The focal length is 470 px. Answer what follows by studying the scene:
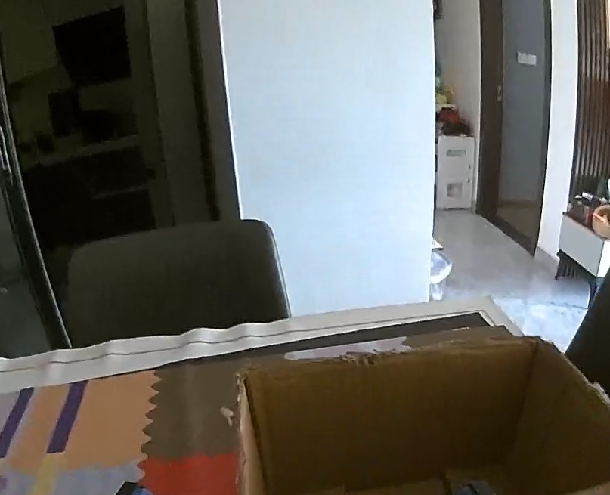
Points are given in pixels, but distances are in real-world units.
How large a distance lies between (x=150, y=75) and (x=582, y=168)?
7.037 feet

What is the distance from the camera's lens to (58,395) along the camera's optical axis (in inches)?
20.76

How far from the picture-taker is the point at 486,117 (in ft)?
10.785

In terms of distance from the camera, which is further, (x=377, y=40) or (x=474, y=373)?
(x=377, y=40)

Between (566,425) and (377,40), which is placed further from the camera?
(377,40)

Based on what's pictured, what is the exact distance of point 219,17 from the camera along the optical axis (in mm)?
1168

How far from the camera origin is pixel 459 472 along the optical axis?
35.7 centimetres

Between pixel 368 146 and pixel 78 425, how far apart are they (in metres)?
1.113

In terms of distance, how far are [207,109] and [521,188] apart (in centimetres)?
278.6

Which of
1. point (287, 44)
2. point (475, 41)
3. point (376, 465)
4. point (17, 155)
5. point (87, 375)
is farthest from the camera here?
point (475, 41)

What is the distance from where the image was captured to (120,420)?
1.560 ft

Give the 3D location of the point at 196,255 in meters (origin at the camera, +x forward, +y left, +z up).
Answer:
(0.754, 0.178, -0.009)

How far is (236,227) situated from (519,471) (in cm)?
57.0

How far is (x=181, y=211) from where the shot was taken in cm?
158.0

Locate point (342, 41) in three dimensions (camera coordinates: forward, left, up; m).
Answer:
(1.235, -0.104, 0.597)

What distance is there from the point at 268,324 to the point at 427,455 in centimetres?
34.8

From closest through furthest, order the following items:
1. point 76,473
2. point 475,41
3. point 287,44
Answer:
point 76,473
point 287,44
point 475,41

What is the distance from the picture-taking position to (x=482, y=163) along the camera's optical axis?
3.419 meters

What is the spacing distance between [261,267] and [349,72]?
0.770 meters

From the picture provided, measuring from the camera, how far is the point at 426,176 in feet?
4.619

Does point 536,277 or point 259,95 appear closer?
point 259,95

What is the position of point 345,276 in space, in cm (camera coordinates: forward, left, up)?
(149.3, -12.8, -9.4)

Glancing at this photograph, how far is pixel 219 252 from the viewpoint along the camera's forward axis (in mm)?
757
